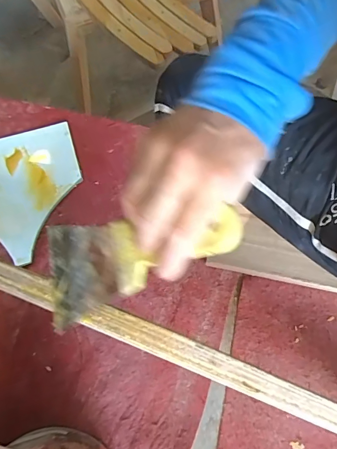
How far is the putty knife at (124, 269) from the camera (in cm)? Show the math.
Opposite edges: (49, 265), (240, 243)
True span across the view ≈ 15.9 cm
Apparent span = √((240 − 49)² + (265 − 243)²) = 192 px
Focal length ≈ 370 px
Distance = focal length × true span / apparent span = 370 × 15.9 / 192 = 30.6 cm
